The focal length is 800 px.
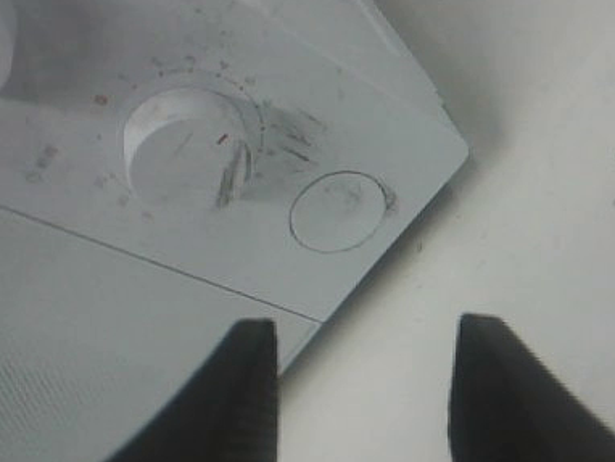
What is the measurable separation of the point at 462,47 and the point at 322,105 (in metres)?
0.116

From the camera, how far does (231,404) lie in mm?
96

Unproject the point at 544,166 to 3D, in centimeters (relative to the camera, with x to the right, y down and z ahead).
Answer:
(8.5, -2.3, 28.2)

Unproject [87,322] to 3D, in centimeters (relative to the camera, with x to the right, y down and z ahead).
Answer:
(-7.6, 3.1, 29.1)

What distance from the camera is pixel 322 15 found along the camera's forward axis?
0.287 meters

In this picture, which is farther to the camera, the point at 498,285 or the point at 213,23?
the point at 498,285

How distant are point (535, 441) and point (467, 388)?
0.102 feet

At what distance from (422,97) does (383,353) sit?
100mm

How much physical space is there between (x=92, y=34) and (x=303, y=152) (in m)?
0.077

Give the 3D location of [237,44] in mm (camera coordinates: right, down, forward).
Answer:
(-21, -55, 236)

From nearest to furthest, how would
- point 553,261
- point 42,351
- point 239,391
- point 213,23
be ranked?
point 239,391 → point 213,23 → point 553,261 → point 42,351

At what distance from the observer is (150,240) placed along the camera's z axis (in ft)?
0.899

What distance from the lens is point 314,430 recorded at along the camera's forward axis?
0.333 m

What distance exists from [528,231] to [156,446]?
214mm

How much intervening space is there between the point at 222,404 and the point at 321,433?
245 millimetres

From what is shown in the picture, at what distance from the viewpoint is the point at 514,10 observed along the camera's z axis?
1.076 ft

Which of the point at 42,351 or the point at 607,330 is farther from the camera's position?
the point at 42,351

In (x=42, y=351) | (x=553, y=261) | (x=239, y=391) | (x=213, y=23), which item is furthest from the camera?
(x=42, y=351)

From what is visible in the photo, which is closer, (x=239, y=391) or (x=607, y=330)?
(x=239, y=391)

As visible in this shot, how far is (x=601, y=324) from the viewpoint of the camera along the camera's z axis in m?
0.241

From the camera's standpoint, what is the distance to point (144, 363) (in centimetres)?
31.0

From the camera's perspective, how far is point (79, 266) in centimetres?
27.4

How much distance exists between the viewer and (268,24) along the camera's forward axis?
23.5 cm
